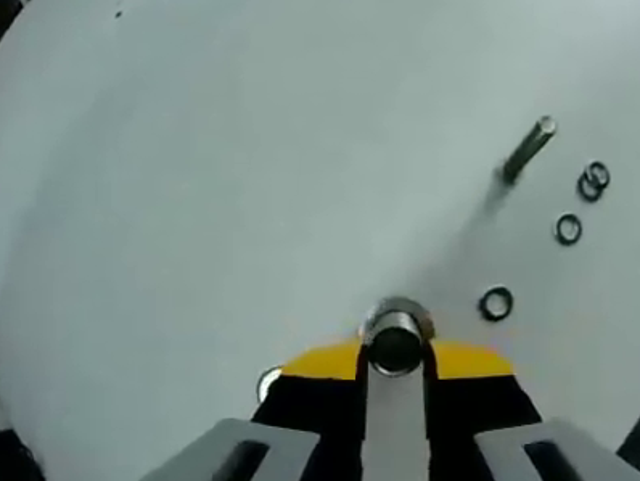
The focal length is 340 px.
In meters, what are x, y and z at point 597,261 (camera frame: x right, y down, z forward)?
(0.157, 0.018, 0.149)

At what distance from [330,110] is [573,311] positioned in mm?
188

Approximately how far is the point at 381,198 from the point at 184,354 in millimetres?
156

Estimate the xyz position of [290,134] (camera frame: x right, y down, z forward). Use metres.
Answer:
(-0.019, -0.064, 0.200)

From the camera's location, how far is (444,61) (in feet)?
0.611

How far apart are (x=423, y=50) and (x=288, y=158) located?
0.372 ft

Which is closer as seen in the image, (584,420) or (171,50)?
(584,420)

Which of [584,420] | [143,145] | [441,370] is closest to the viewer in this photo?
[441,370]

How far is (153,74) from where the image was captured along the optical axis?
0.238m

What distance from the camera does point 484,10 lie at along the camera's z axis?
18.6 centimetres

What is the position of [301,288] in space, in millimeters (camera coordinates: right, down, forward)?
(-11, 26, 186)

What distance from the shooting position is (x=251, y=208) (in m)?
0.199

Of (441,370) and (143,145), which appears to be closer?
(441,370)

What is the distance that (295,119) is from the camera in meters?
0.201

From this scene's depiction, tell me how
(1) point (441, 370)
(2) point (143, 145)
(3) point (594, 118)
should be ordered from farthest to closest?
(2) point (143, 145)
(3) point (594, 118)
(1) point (441, 370)

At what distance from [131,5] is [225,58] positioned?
200 millimetres

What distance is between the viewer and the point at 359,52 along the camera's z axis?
20.0cm

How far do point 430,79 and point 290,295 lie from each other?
0.154 metres

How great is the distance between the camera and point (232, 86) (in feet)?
0.710

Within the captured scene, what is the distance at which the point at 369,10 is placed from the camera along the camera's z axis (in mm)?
204

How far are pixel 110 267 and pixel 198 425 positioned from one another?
0.124m

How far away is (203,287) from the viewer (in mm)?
199
